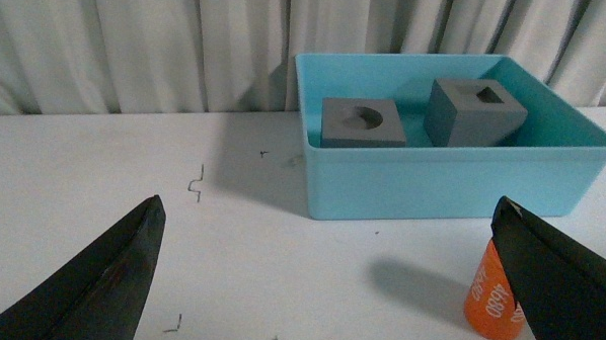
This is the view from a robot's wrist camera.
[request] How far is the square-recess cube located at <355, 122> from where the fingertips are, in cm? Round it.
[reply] 38 centimetres
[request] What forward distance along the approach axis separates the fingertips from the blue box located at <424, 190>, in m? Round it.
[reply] 0.25 metres
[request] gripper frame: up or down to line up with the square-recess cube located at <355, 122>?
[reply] down
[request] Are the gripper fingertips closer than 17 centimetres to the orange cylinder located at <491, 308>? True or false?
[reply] false
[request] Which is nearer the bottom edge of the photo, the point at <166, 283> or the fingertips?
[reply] the point at <166, 283>
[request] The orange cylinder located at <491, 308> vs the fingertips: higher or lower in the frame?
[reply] lower
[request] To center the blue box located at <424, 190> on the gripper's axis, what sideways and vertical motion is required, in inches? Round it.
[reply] right: 5 inches and down: 8 inches
